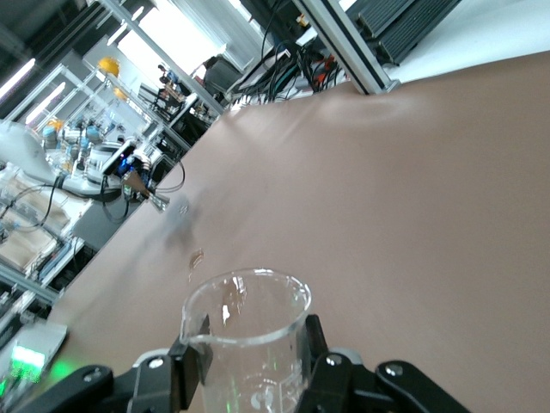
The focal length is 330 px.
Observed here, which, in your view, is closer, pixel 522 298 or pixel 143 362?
pixel 143 362

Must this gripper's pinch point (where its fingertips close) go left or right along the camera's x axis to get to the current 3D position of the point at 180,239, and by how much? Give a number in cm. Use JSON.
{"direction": "left", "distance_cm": 23.3}

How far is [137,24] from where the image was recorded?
1403mm

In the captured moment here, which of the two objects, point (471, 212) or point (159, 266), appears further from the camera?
point (159, 266)

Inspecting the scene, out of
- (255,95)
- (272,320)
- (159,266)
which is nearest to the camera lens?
(272,320)

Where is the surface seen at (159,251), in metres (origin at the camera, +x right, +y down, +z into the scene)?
(-0.316, 0.117, 0.891)

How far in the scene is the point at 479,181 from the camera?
0.316m

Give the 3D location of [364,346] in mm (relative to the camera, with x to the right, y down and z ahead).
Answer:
(76, 120, 288)

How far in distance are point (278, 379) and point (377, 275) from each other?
0.719ft

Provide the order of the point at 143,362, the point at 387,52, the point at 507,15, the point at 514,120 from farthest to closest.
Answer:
the point at 387,52 → the point at 507,15 → the point at 514,120 → the point at 143,362

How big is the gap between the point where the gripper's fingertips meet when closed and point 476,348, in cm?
16.6

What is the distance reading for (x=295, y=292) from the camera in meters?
0.156

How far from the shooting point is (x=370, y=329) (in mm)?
296

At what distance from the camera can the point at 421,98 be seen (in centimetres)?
48.1

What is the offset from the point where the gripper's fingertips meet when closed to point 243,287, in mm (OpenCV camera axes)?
(-6, -20, 1)

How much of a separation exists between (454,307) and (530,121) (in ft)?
0.670

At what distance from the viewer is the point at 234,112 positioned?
4.777 feet

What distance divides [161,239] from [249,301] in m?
0.852

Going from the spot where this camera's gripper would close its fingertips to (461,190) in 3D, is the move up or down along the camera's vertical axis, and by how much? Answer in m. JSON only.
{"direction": "up", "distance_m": 0.077}

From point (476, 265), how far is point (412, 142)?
20.9cm

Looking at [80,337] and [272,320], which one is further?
[80,337]

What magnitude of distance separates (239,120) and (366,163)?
87.5 cm

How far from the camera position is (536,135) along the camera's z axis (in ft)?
1.001

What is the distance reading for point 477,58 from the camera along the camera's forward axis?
461mm

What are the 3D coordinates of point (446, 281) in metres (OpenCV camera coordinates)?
(0.140, 0.061, 0.275)

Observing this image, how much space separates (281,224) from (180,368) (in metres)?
0.412

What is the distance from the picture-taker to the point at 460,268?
0.274 metres
